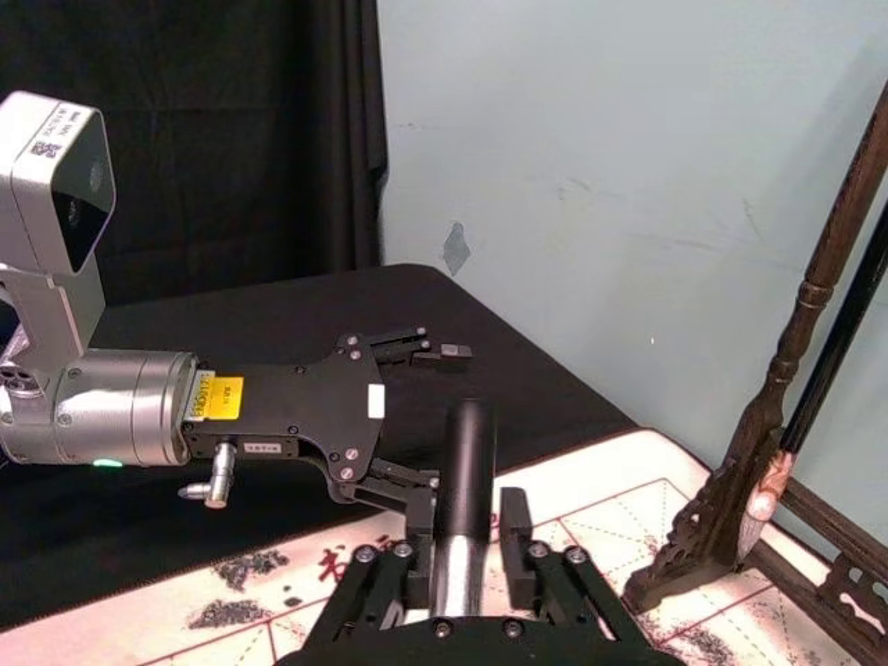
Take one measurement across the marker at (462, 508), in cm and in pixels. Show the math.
Actual size ≈ 1.6 cm
Edges: (437, 506), (490, 511)
Size in the image = √((490 - 437)² + (511 - 506)²) = 53 px
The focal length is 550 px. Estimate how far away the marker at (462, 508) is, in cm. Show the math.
Depth = focal length × actual size / size in the image = 550 × 1.6 / 53 = 16.6 cm
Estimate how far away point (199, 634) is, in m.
0.298
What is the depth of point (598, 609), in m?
0.130
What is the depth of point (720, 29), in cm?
35.8
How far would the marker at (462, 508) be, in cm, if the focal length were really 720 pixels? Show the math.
Depth = focal length × actual size / size in the image = 720 × 1.6 / 53 = 21.7 cm
